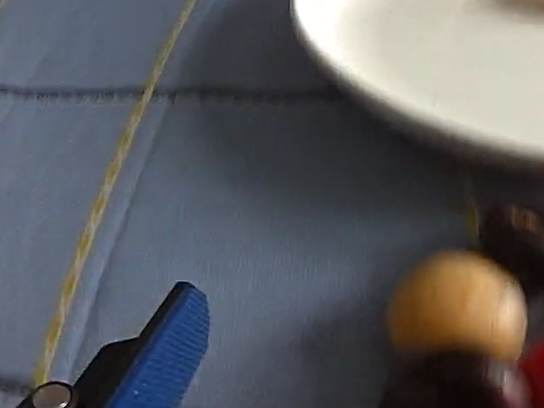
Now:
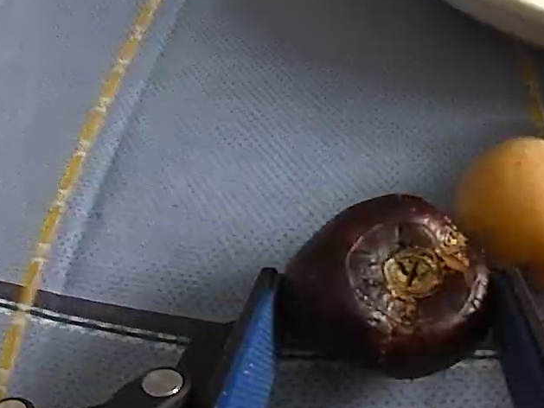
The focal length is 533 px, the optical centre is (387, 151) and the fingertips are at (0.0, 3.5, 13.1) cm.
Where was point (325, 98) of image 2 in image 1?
[284, 220]
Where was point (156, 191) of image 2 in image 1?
[141, 305]
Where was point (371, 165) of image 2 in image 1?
[322, 280]
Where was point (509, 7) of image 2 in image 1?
[436, 128]
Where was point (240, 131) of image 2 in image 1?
[212, 250]
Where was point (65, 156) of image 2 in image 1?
[62, 274]
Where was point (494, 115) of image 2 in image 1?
[432, 228]
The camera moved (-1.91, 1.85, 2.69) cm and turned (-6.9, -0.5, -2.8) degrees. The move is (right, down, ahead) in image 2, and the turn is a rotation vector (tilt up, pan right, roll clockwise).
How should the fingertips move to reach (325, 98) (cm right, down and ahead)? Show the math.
Same point in image 1: (284, 220)
Lens distortion: small
Without the rotation = (284, 220) rotated by (6.9, 0.5, 2.8) degrees = (288, 150)
Disparity in y = 150 − 98 = 52 px
Pixels from centre = 150 − 151 = -1 px
Depth = (focal length × move down − pixels from centre × move ahead) ÷ disparity = (533 × 1.85 − (-1) × 2.69) ÷ 52 = (986.05 − (-2.69)) ÷ 52 = 988.74 ÷ 52 = 19.0 cm
Right of the camera = (x − centre x) × depth ÷ focal length = (325 − 387) × 19.0 ÷ 533 = -2.2 cm
Down from the camera = (y − centre y) × depth ÷ focal length = (98 − 151) × 19.0 ÷ 533 = -1.9 cm
From the fingertips = (right, down, depth) − fingertips = (-2.2, -1.9, 19.0) − (0.0, 3.5, 13.1) = (-2.2, -5.4, 5.9) cm
Is that point where the fingertips would close? no
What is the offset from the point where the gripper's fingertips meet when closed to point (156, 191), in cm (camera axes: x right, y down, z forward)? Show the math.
Same point in image 1: (141, 305)
Lens distortion: too large to triangulate
Depth by eye ≈ 15.3 cm
Right of the camera ≈ -7.1 cm
Down from the camera ≈ 1.2 cm
From the fingertips = (right, down, depth) − fingertips = (-7.1, 1.2, 15.3) − (0.0, 3.5, 13.1) = (-7.1, -2.3, 2.2) cm
Is that point where the fingertips would close? no
